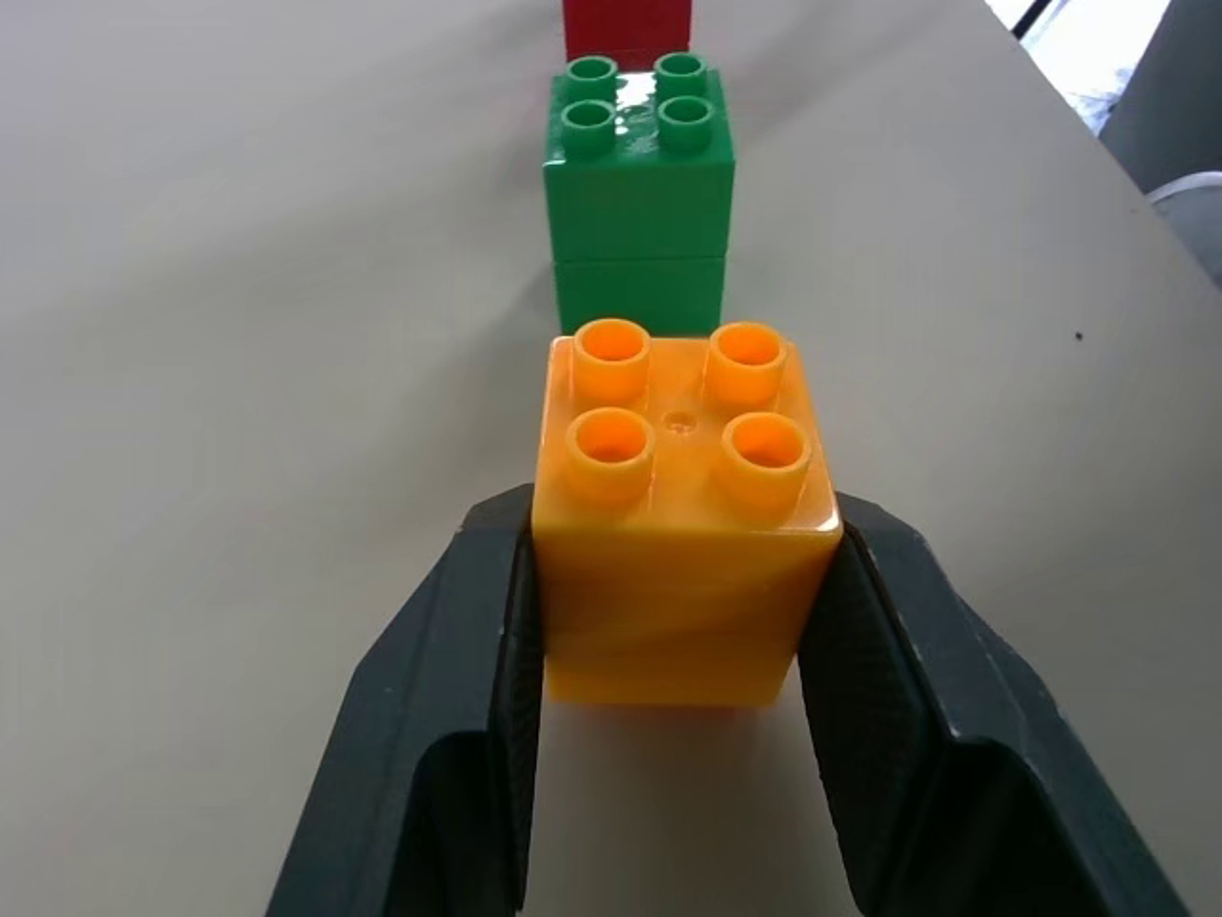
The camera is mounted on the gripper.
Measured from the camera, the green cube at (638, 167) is 12.2 centimeters away.
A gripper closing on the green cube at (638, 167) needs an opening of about 3.0 centimeters.
